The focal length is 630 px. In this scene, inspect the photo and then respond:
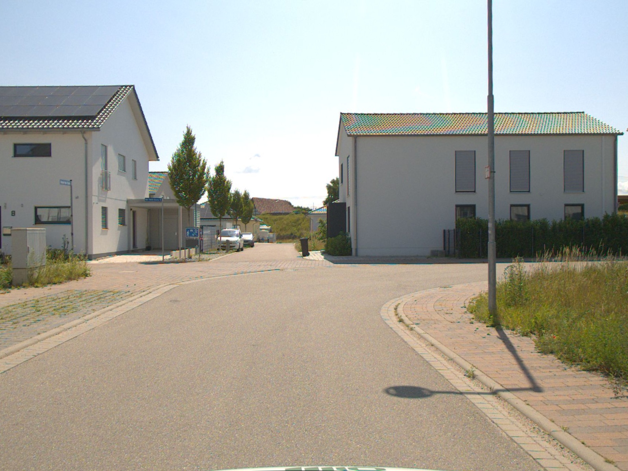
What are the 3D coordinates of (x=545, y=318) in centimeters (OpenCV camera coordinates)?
(353, 120, 973)

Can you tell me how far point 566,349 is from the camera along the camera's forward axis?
782cm

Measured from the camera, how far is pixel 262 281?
1931cm

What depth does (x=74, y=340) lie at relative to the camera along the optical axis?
8.66m

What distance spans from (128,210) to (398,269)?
735 inches

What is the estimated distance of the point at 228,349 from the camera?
8277 millimetres

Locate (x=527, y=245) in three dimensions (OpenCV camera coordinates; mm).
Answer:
(10257, 481, 30706)

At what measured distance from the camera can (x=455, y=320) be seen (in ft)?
36.6

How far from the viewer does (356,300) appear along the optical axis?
14.8 metres

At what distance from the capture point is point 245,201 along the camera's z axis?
75.6 metres

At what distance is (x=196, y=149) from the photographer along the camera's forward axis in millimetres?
32519

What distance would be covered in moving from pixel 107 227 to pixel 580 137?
25.1 metres

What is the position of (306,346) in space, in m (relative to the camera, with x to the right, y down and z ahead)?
(-0.11, 1.44, 8.65)

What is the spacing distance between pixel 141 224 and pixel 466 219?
66.5ft

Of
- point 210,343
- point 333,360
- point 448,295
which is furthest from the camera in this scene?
point 448,295

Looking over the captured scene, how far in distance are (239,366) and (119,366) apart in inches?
53.1

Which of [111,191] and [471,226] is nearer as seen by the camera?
[471,226]

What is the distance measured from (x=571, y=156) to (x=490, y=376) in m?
29.5

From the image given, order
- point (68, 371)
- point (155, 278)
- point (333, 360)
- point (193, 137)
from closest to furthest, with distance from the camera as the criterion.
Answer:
point (68, 371) < point (333, 360) < point (155, 278) < point (193, 137)

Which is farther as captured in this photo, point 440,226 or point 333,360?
point 440,226

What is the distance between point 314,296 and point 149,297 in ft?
12.8

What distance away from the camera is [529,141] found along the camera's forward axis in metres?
33.3
